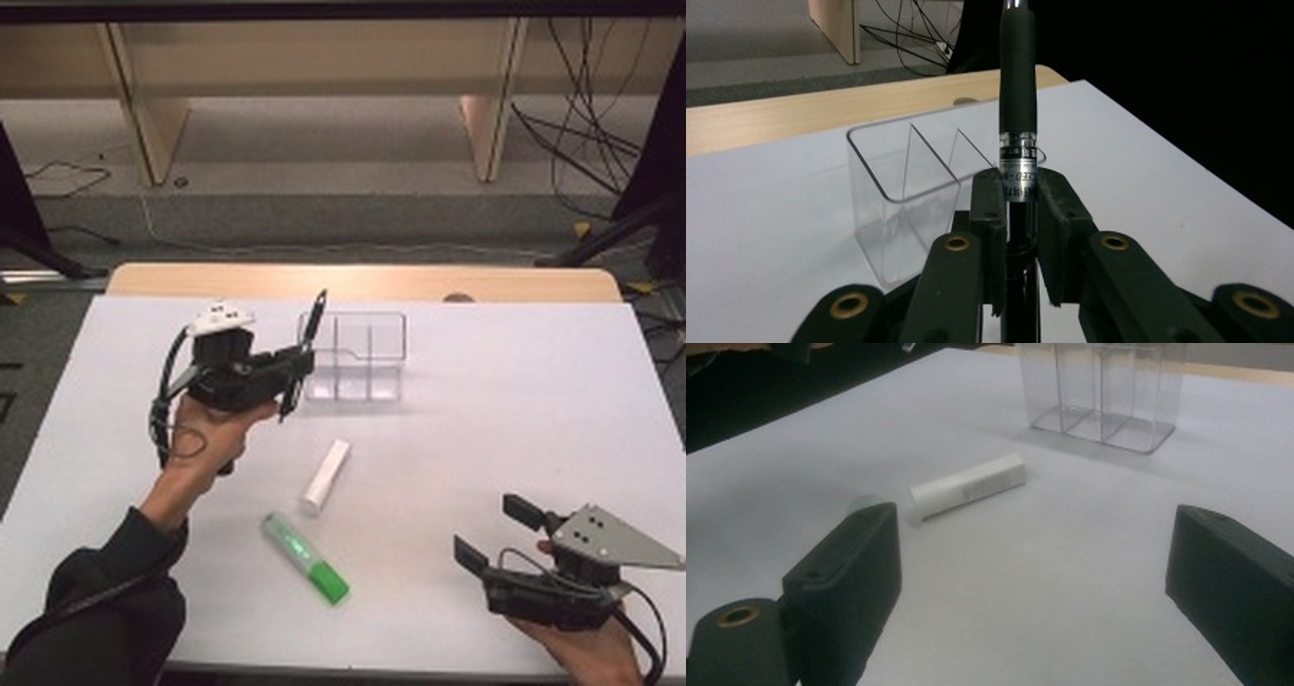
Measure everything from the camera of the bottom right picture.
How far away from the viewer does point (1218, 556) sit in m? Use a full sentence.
The estimated depth of point (1218, 556) from the camera is 0.08 metres.
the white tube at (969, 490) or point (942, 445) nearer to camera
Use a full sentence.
When the white tube at (969, 490) and point (942, 445) are compared by distance to the camera, the closer is the white tube at (969, 490).
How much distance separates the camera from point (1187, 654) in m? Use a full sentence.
The distance from the camera to point (1187, 654) is 0.18 metres.
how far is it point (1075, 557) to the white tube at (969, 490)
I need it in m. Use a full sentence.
From point (1075, 557) to the white tube at (969, 490) it is 0.10 metres.
